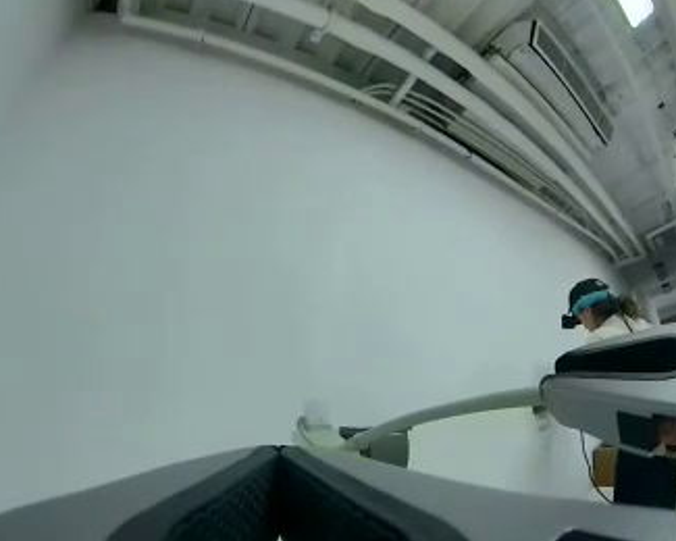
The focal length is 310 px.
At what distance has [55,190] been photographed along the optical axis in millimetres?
610

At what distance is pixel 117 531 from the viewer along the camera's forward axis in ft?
0.140

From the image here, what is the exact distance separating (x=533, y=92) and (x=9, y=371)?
100.99 inches

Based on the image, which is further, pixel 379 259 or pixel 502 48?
pixel 502 48

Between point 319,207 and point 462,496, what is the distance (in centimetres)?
105.7

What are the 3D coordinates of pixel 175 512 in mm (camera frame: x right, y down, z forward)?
(-35, 56, 54)

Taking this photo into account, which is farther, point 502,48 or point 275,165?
point 502,48

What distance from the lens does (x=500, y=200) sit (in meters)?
2.054

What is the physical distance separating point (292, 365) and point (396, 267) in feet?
1.862

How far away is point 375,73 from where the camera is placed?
5.800ft

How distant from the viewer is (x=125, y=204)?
27.86 inches

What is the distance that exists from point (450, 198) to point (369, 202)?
622 millimetres

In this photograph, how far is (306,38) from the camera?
4.966 ft

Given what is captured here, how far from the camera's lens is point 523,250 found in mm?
1928

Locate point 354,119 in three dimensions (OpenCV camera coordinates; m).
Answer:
(0.094, -0.740, 1.484)

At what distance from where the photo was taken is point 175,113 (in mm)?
925

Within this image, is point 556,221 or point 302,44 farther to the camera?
point 556,221
